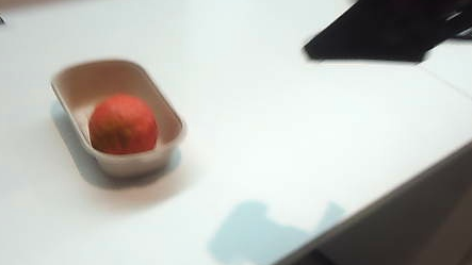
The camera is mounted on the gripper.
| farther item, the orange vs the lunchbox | The lunchbox |
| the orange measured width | 7 centimeters |
